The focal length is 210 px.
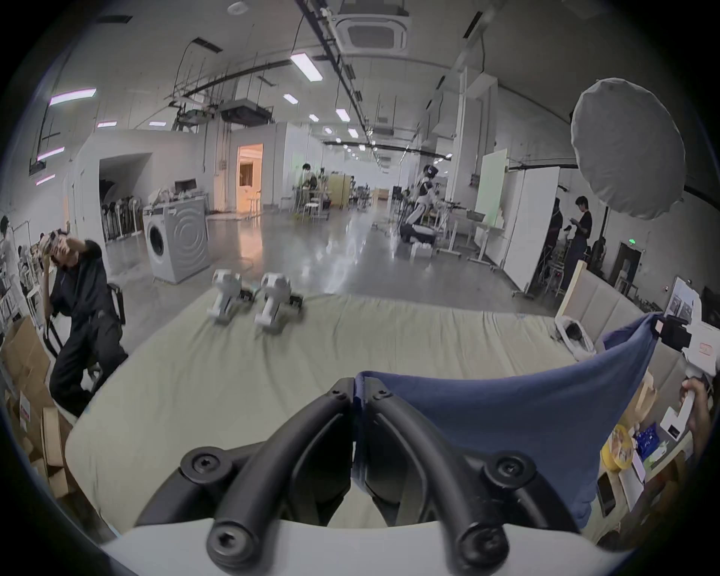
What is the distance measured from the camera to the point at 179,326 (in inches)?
25.25

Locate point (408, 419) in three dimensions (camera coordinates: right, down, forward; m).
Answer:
(0.018, 0.048, 0.068)

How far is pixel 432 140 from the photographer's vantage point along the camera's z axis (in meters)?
5.563

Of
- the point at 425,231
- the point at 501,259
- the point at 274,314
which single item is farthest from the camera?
the point at 425,231

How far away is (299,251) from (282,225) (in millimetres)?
1988

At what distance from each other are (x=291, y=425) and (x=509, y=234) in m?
4.034

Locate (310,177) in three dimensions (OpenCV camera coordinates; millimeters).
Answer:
(-1399, -3159, 5432)

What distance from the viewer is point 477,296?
93.07 inches

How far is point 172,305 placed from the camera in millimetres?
1518

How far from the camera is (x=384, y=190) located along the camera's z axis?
624.8 centimetres

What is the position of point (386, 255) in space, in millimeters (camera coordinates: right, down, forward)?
(418, -522, 3339)

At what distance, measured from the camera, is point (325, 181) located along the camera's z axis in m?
5.948

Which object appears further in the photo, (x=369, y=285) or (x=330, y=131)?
(x=330, y=131)

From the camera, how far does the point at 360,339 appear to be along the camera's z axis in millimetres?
740

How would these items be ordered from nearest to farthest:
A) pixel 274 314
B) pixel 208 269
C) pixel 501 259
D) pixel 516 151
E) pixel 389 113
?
pixel 274 314 → pixel 208 269 → pixel 501 259 → pixel 516 151 → pixel 389 113

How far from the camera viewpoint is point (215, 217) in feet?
17.170

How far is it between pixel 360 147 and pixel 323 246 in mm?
4526

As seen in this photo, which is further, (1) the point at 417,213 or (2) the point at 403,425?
(1) the point at 417,213

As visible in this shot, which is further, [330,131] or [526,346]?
[330,131]

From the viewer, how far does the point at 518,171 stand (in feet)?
8.622

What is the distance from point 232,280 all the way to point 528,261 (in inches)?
130.43

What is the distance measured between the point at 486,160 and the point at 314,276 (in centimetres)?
416.2

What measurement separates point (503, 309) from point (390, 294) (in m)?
1.348
